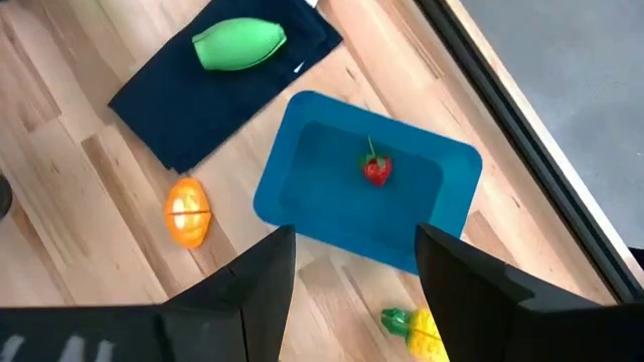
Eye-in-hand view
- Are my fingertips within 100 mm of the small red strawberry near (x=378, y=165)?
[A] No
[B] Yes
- A
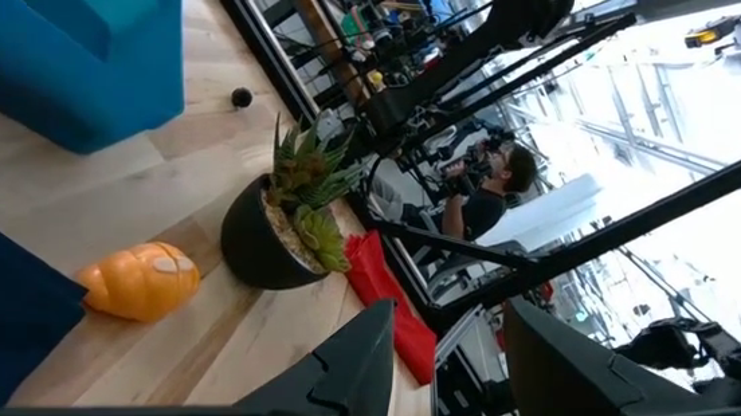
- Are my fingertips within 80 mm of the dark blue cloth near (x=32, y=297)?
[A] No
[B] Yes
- A
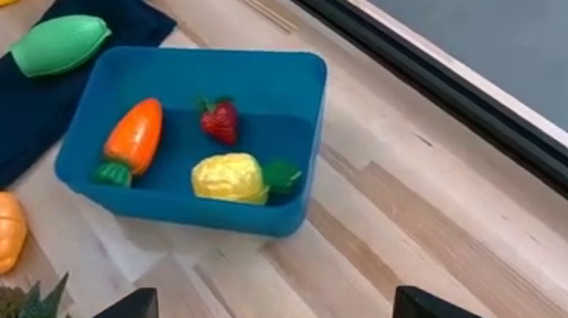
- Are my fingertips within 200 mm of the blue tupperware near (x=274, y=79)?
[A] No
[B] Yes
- A
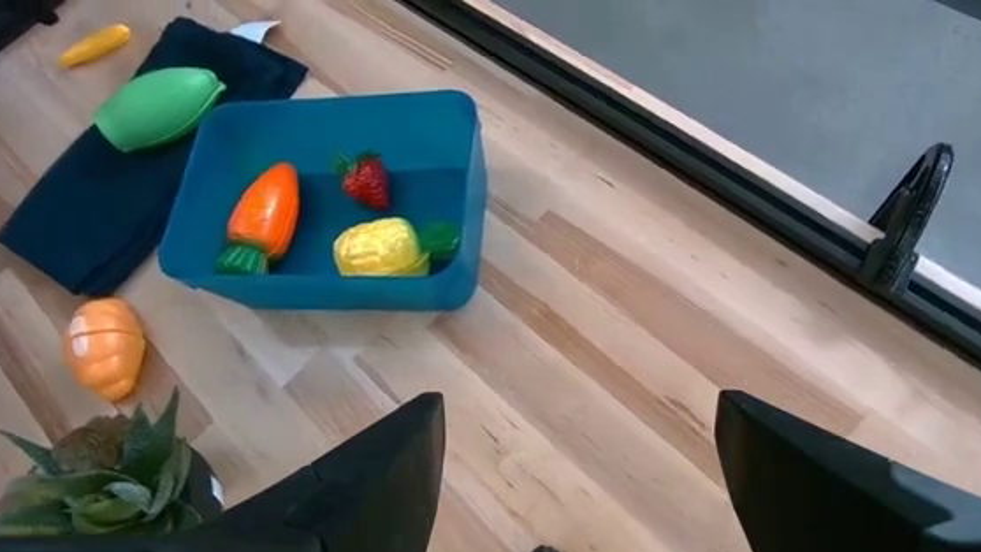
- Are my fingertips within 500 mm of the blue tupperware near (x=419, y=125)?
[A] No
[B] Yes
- B
